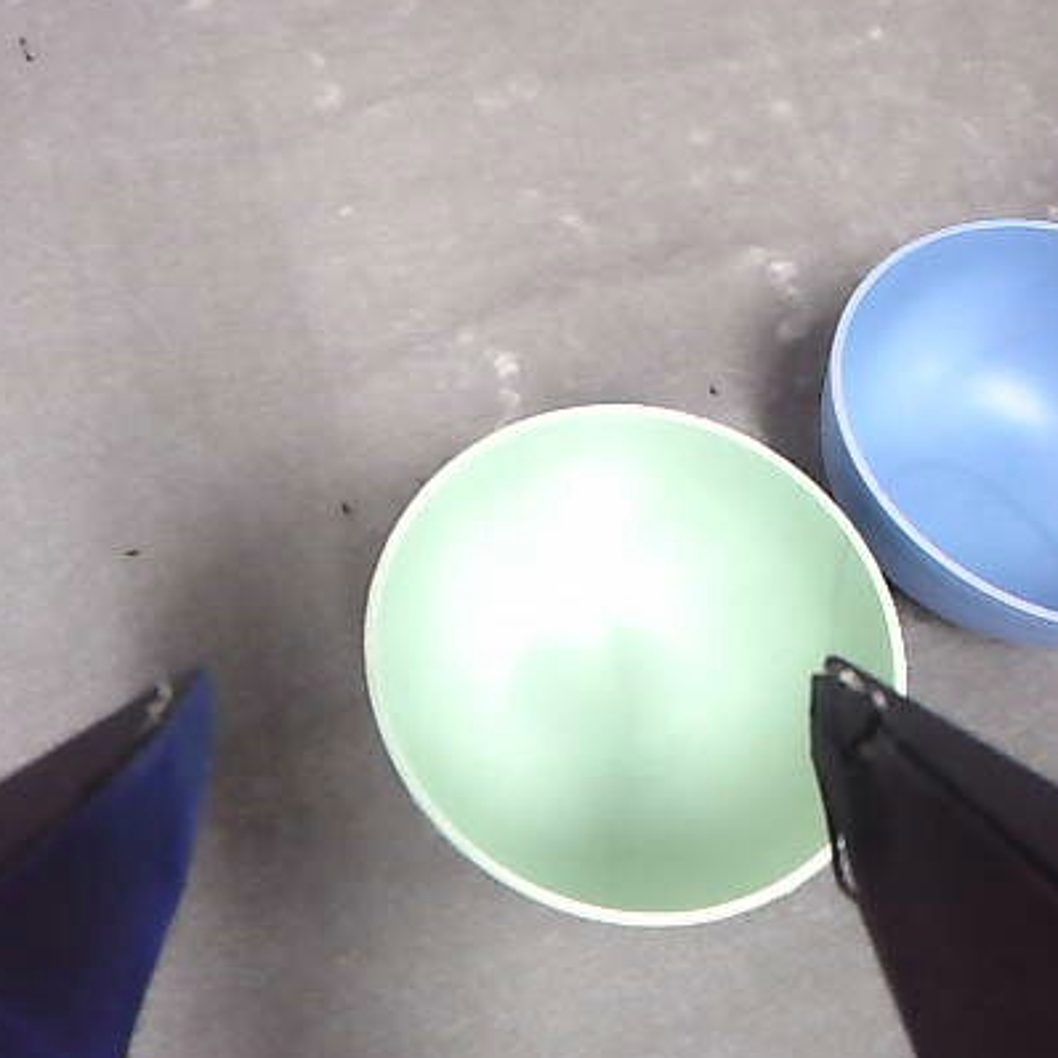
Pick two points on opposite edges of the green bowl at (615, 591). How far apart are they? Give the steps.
True size ≈ 14.6 cm
Edges: (523, 890), (725, 428)
Apparent size = sqrt((725 - 523)^2 + (890 - 428)^2) = 504 px
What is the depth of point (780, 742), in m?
0.355
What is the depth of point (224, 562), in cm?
41.5
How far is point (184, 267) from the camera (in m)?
0.471
